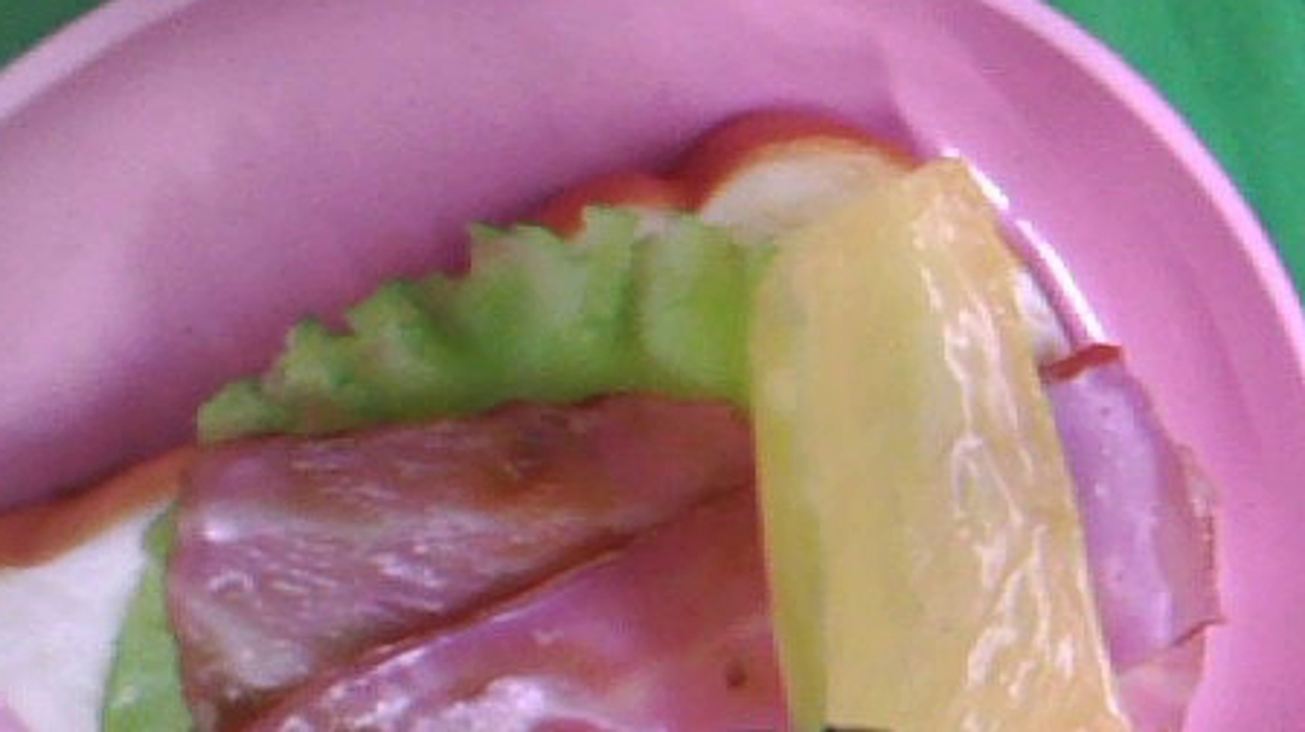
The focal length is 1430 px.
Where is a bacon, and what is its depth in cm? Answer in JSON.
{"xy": [321, 544], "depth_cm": 15.5}
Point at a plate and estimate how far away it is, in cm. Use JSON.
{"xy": [277, 129], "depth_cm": 16.7}
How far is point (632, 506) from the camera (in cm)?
16.6
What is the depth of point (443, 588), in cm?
16.1
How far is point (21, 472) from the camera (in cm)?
16.5
